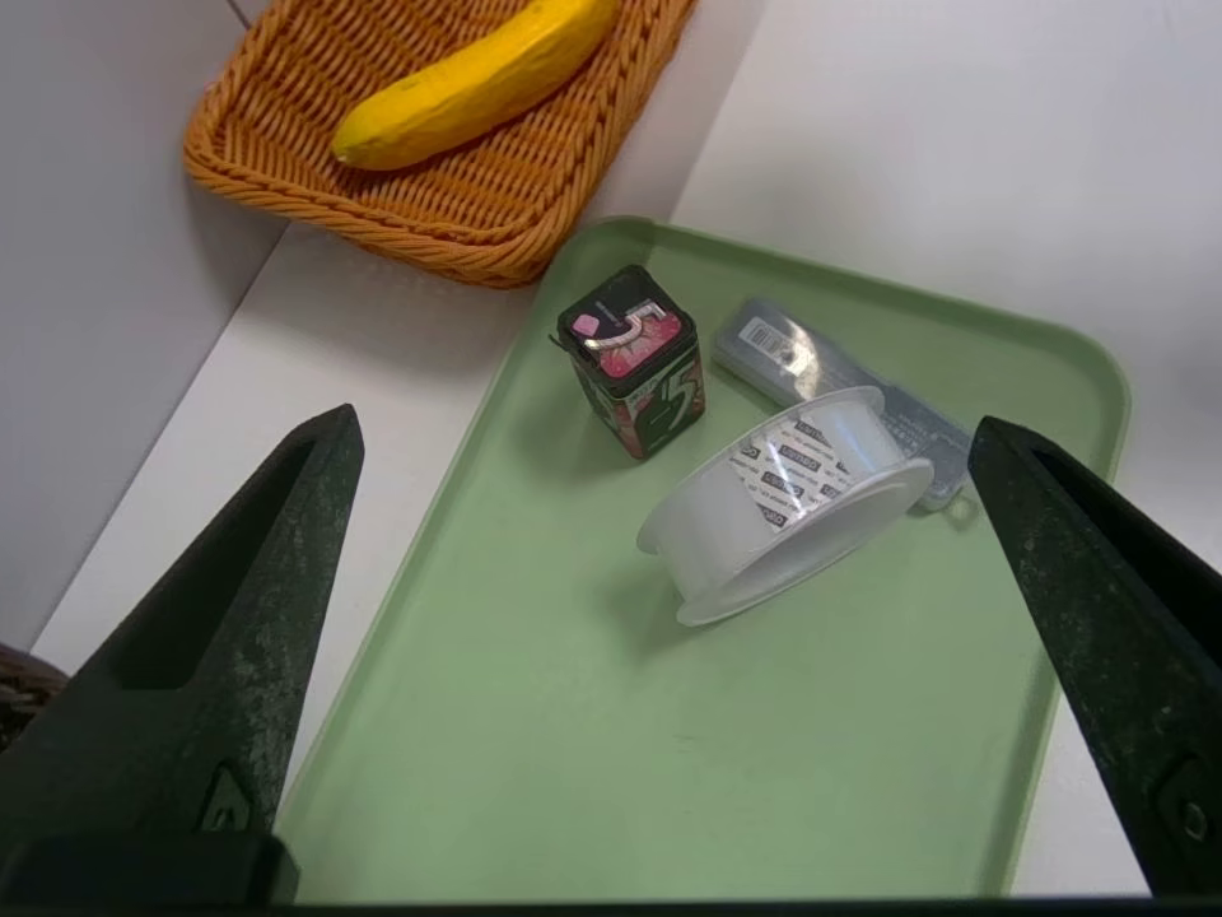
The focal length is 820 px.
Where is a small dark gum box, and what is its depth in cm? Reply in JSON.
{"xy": [635, 361], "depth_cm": 30.5}
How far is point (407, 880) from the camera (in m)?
0.333
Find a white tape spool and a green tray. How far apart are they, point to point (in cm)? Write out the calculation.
White tape spool: at (791, 503), depth ≈ 26.0 cm
Green tray: at (561, 713), depth ≈ 34.5 cm
Offset in the image plane ≈ 12.1 cm
Depth offset = 34.5 - 26.0 = 8.5 cm
Total distance = sqrt(offset in the image plane^2 + depth offset^2) = sqrt(12.1^2 + 8.5^2) = 14.8 cm
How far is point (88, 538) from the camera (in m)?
0.408
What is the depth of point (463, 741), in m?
0.349
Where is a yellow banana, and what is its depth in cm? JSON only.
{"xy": [471, 83], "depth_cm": 41.5}
